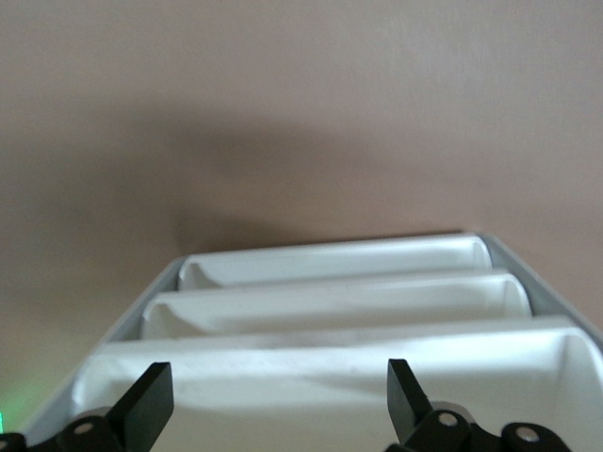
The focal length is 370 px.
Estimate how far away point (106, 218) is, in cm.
33.2
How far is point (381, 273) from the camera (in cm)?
30.8
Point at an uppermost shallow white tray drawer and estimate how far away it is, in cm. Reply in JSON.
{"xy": [459, 251], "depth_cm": 29.5}
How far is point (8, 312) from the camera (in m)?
0.38
